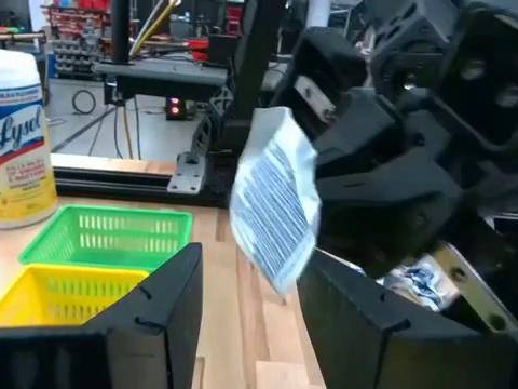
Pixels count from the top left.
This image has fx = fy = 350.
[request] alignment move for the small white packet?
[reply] right 0.5 centimeters; up 2.1 centimeters
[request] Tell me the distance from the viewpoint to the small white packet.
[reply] 9.9 centimeters
